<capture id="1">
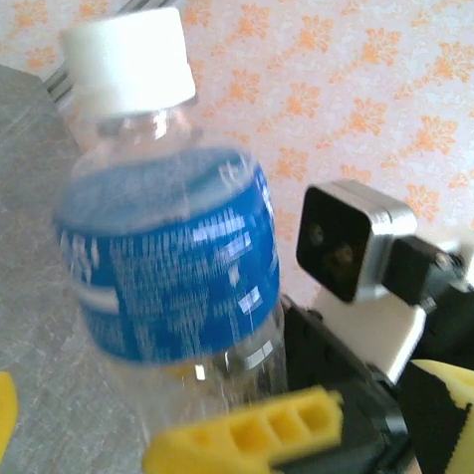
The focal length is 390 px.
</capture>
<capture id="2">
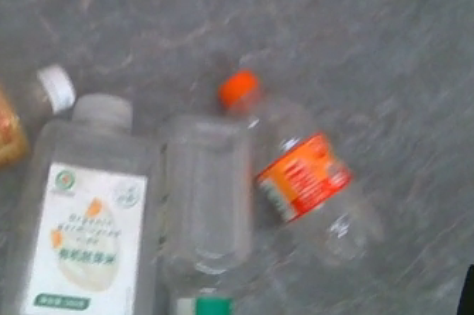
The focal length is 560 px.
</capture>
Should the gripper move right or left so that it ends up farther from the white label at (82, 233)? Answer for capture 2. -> right
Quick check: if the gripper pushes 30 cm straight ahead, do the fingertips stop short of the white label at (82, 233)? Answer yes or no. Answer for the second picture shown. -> no
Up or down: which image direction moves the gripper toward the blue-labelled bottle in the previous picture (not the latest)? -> up
